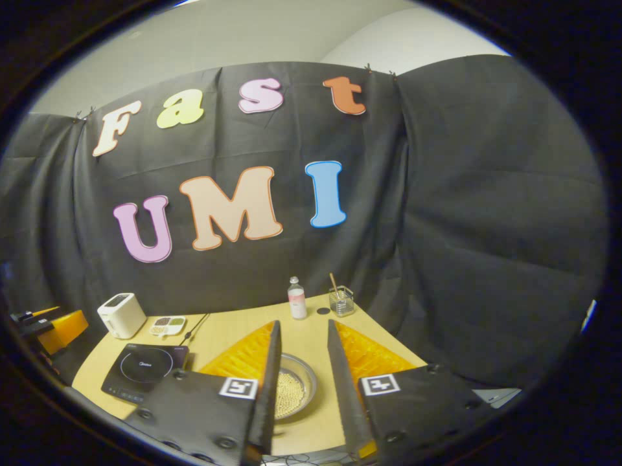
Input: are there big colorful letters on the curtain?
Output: yes, there are big colorful letters on it.
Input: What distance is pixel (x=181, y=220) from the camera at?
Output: 0.692 metres
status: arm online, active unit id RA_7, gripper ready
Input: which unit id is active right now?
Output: the active unit id is RA_7.
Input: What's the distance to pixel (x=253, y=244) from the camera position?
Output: 0.792 metres
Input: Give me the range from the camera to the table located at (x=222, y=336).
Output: 0.623 metres
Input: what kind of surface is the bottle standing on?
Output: it's standing on a light wooden-looking table.
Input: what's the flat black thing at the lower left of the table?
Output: a portable cooktop
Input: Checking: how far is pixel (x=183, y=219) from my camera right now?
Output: 0.694 metres
